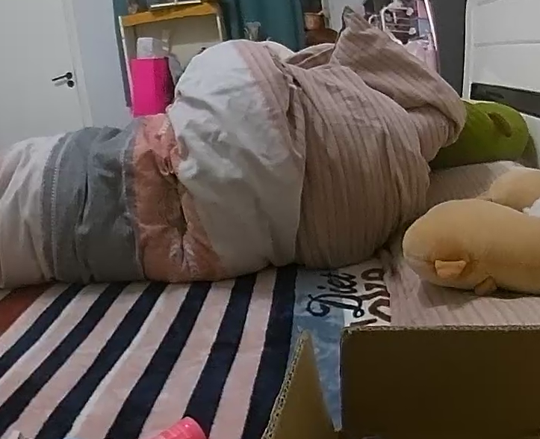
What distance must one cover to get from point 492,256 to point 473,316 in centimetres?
7.2

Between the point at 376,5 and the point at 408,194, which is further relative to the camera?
the point at 376,5

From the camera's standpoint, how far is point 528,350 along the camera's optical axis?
20.7cm

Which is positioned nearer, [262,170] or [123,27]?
[262,170]

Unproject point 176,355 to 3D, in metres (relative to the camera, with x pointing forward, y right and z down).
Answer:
(0.526, -0.110, 0.163)

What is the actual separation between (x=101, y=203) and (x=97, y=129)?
18.9cm

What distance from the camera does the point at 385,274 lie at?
697 millimetres

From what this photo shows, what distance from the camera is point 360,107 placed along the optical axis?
64.7 cm

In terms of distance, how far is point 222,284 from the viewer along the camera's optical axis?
712mm

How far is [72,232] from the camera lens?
26.01 inches

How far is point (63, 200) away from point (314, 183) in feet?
1.241

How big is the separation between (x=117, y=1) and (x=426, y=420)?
10.512 feet

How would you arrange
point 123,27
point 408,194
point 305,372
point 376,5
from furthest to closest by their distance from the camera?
1. point 123,27
2. point 376,5
3. point 408,194
4. point 305,372

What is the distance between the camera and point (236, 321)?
603mm

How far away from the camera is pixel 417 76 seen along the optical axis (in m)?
0.696

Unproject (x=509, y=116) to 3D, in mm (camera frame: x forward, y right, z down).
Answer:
(854, 508, -230)

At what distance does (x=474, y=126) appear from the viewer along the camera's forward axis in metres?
0.801

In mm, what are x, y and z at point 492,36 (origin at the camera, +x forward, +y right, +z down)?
(1148, 669, -541)

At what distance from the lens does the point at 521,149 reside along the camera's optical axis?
2.853 ft

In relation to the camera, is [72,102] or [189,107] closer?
[189,107]

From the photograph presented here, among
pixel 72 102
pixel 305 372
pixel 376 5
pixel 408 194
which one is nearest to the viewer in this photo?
pixel 305 372

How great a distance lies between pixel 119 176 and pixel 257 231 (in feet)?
0.735

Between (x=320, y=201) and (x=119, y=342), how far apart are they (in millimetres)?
341
